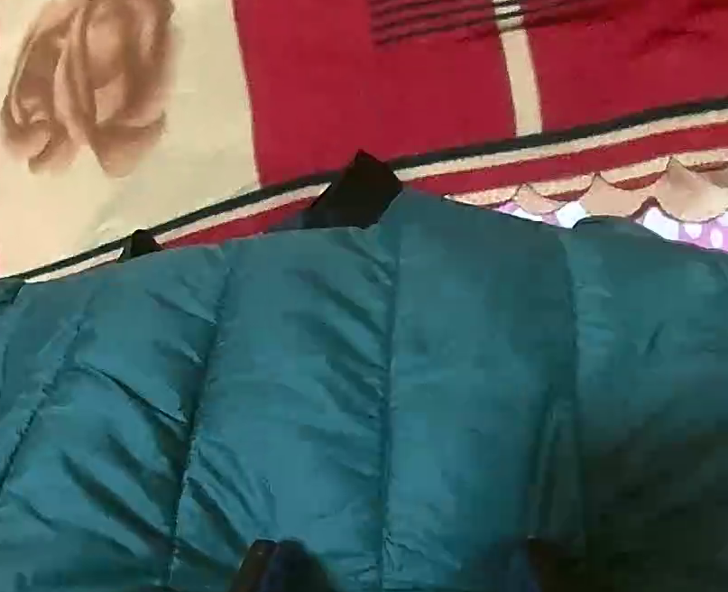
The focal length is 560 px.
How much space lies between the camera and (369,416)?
5.11 inches

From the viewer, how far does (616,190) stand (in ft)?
0.765

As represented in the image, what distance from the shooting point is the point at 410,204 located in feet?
0.800

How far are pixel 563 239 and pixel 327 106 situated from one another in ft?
0.501

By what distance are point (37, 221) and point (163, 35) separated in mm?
171

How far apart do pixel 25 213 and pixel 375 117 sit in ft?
0.928

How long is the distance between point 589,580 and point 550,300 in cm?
7.6

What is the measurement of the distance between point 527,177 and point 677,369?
0.145 m

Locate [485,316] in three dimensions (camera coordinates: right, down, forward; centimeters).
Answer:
(3.2, 0.5, 14.4)

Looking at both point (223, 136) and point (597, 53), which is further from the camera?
point (223, 136)

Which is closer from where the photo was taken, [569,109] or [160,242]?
[569,109]

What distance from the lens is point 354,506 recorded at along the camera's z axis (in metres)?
0.116

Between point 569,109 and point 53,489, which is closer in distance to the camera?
point 53,489

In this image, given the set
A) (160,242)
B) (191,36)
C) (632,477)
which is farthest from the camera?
(160,242)

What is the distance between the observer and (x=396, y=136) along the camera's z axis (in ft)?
0.874

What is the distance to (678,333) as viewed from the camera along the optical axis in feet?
0.435

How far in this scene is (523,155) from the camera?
0.810ft

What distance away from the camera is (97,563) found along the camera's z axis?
4.42 inches

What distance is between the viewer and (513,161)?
24.9cm

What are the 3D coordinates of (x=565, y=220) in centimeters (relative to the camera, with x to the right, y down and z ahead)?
(9.0, -3.7, 24.3)

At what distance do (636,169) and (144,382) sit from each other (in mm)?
216

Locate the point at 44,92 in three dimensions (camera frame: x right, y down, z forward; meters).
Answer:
(-0.235, -0.165, 0.350)

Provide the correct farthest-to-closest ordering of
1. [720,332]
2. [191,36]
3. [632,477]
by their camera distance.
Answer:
[191,36] → [720,332] → [632,477]
